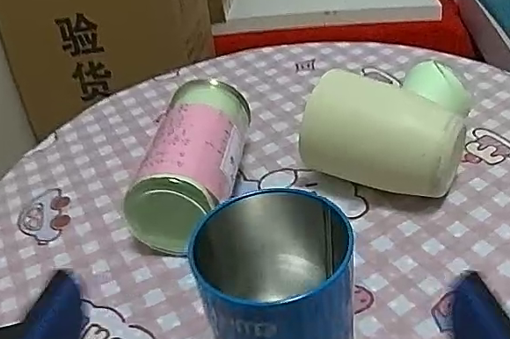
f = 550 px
[request] From the camera's view, the blue metal cup @ (277,309) is not on which side of the cream cup @ (382,133): right or left? Return JSON.
[reply] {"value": "right"}
[request] If a robot asked for the rightmost of the blue metal cup @ (277,309) and the cream cup @ (382,133) picked the blue metal cup @ (277,309), did it make a mistake? Return JSON.
[reply] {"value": "yes"}
[request] Splitting the image down the middle, would the right piece hold more or less of the cardboard box @ (96,3) than the left piece? Return JSON.
[reply] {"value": "less"}
